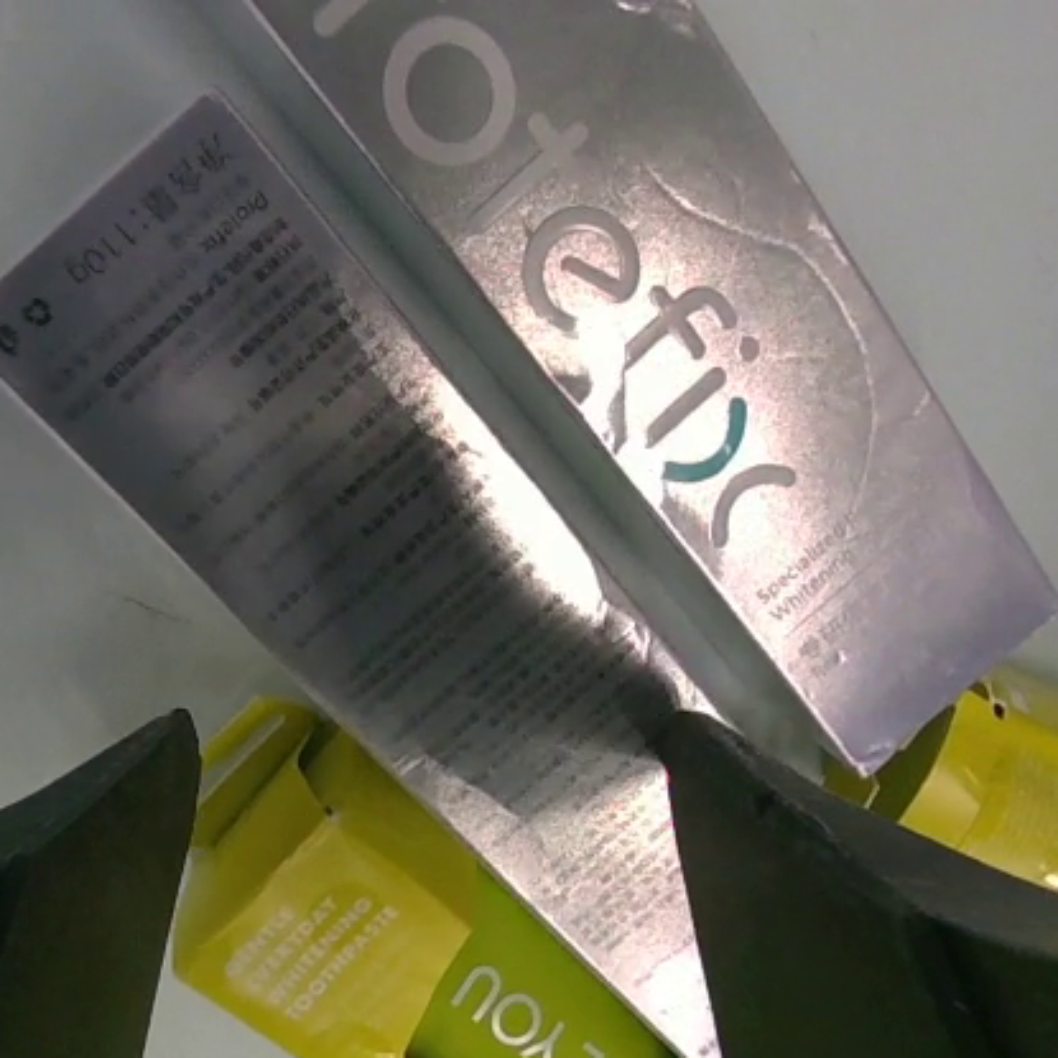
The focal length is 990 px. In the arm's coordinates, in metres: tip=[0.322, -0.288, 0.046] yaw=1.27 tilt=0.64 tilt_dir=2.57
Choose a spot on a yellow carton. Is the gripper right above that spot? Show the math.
Yellow carton: at (457, 1021)
Spot straight below the gripper: (426, 728)
Offset right in the image ≈ 0.007 m
Offset up in the image ≈ -0.059 m
Image right, in the arm's axes = (cos(yaw), sin(yaw)) = (cos(1.27), sin(1.27)) = (0.296, 0.955)
Image up, in the arm's axes = (-sin(yaw), cos(yaw)) = (-0.955, 0.296)
Move = offset right × image right + offset up × image up = 0.007 × (0.296, 0.955) + (-0.059) × (-0.955, 0.296) = (0.058, -0.011) m
Target = tip + move = (0.322, -0.288) + (0.058, -0.011) = (0.380, -0.299) m
Distance to move = √(0.058² + (-0.011)²) = 0.059 m
Lined up (within 0.02 m)? 0.059 ≥ 0.02, so no
